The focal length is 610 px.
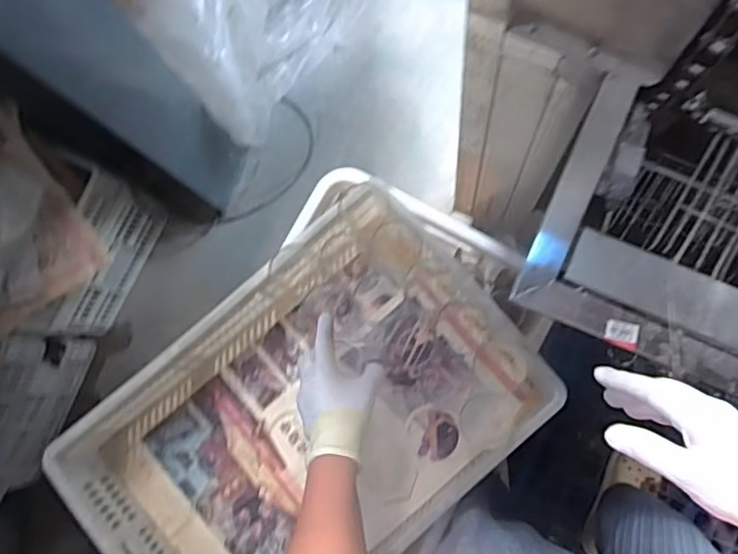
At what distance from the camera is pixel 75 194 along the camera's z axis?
1384 mm

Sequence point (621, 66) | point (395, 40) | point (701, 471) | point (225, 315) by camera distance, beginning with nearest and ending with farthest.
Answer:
1. point (701, 471)
2. point (621, 66)
3. point (225, 315)
4. point (395, 40)

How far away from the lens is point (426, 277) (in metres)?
0.93

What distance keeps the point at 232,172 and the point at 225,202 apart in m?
0.08

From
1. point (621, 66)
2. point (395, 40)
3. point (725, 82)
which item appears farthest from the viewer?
point (395, 40)

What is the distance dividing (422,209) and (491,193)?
18.34 inches

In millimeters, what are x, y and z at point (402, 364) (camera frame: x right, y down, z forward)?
(54, 132, 914)

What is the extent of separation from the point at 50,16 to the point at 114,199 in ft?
1.96

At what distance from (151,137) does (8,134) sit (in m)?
0.37

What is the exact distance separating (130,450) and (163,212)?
0.92 m

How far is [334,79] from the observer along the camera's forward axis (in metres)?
1.76

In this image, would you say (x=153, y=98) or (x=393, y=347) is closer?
(x=393, y=347)

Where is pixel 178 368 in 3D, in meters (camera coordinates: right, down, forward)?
(-0.271, 0.133, 0.904)

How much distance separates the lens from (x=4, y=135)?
1.38 metres

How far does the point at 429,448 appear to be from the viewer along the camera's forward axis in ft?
2.92

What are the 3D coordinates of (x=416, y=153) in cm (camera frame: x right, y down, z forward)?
(14.0, -34.9, 172.1)

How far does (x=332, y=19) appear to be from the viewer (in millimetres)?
1778

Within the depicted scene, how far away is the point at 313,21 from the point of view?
5.839 ft

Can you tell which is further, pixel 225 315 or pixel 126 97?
pixel 126 97

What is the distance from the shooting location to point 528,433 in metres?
0.76

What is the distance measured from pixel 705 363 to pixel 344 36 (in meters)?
1.47

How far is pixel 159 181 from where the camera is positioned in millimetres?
1669

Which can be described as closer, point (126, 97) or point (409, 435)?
point (409, 435)
